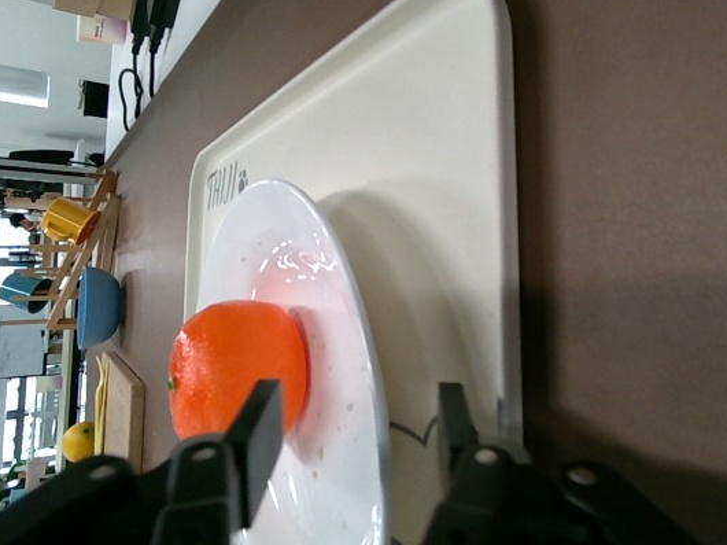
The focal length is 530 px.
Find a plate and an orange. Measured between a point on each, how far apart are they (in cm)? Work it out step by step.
Plate: pixel (275, 253), depth ≈ 27.3 cm
Orange: pixel (237, 342), depth ≈ 23.9 cm
Difference across the image ≈ 3.9 cm
Depth difference = 27.3 − 23.9 = 3.4 cm
Straight-line distance = √(difference across the image² + depth difference²) = √(3.9² + 3.4²) = 5.2 cm
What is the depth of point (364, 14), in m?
0.25
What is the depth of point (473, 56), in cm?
18.3
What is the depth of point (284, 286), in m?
0.27
